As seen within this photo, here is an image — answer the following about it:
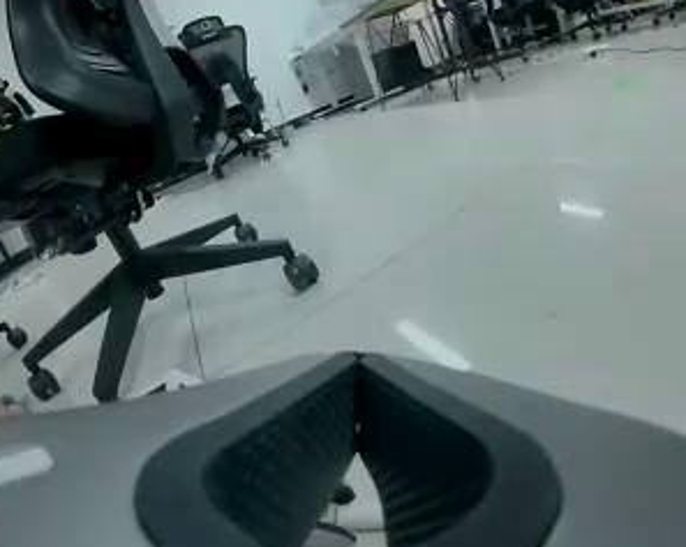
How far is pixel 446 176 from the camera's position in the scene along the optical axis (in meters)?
0.89

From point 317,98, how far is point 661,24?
360.5 cm

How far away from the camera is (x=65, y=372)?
0.71m

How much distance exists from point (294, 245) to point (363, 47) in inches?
102.27

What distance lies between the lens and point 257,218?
3.930ft

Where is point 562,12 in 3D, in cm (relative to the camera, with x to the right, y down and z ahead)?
(226.5, -253.0, 248.1)

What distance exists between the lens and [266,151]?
8.758ft

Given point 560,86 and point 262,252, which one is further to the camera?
point 560,86

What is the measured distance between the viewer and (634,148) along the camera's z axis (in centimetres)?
60.0

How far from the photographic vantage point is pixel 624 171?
1.821 ft

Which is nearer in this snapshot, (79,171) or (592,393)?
(592,393)

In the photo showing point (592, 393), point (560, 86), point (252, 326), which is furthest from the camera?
point (560, 86)

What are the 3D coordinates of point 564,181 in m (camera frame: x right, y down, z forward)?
(0.458, -0.171, 0.621)

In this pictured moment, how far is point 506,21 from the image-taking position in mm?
2632

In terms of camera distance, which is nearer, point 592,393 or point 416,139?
point 592,393

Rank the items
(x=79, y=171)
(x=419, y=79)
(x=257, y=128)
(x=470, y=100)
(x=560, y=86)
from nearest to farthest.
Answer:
(x=79, y=171)
(x=560, y=86)
(x=470, y=100)
(x=257, y=128)
(x=419, y=79)

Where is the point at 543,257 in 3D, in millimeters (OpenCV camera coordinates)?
(300, -13, 482)

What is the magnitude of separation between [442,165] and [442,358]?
2.349 feet

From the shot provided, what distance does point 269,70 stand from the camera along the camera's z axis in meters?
3.28

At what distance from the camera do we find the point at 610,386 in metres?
0.29

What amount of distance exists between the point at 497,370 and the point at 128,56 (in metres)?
0.68

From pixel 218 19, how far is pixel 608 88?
2.25 metres

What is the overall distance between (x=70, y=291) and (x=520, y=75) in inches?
108.88
